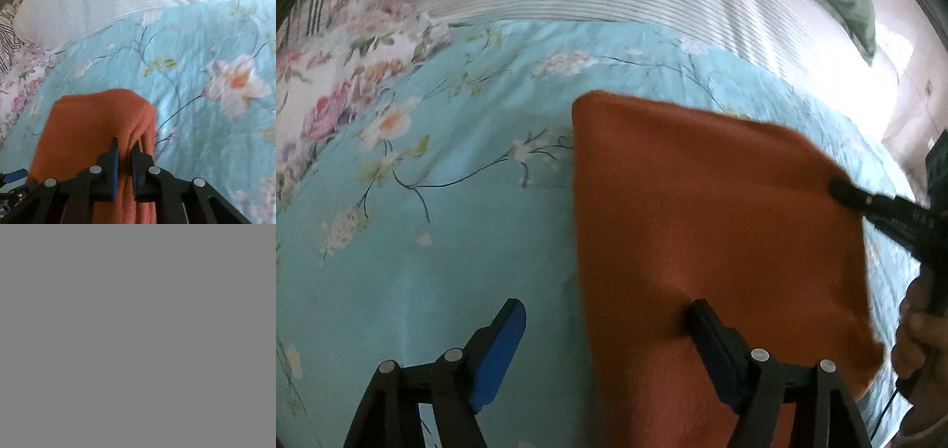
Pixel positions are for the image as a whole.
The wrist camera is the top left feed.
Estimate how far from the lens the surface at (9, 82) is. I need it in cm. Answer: 45.4 cm
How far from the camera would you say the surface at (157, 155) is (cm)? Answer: 18.5 cm
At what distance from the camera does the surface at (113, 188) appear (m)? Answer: 0.073 m
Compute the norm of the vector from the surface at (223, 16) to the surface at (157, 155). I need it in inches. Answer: 12.3 in
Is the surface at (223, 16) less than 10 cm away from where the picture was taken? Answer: nope
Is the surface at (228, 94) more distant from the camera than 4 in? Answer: yep
